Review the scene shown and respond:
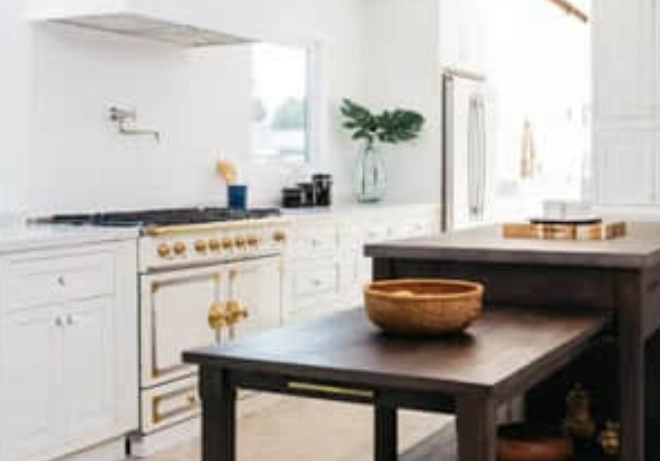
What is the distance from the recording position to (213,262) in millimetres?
4601

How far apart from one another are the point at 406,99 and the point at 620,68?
5.54ft

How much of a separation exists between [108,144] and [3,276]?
1.46 m

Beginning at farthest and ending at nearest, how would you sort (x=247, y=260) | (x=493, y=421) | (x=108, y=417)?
(x=247, y=260), (x=108, y=417), (x=493, y=421)

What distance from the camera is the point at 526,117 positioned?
9501 millimetres

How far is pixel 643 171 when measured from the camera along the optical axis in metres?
6.24

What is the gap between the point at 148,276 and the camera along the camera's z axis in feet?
13.9

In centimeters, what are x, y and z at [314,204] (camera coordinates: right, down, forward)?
(-10, -17, 654)

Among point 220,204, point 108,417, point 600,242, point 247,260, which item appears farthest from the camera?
point 220,204

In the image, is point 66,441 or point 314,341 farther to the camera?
point 66,441

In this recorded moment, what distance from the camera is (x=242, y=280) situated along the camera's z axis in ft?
15.7

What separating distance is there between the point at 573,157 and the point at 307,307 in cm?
508

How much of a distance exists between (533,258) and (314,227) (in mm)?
2664

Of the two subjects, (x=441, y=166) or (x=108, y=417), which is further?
(x=441, y=166)

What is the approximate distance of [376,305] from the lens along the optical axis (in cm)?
250

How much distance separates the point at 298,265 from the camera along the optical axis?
551 cm

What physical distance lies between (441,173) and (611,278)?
14.5 ft

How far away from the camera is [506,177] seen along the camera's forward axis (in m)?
8.97

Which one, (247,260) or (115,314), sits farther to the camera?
(247,260)

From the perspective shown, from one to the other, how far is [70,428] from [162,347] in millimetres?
582

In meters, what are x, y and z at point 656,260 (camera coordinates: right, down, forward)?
(1.00, 0.09, 3.07)

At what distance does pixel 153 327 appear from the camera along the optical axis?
4.25 m

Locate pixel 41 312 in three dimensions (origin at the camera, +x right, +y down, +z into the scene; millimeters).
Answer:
(-1075, 301, 3722)
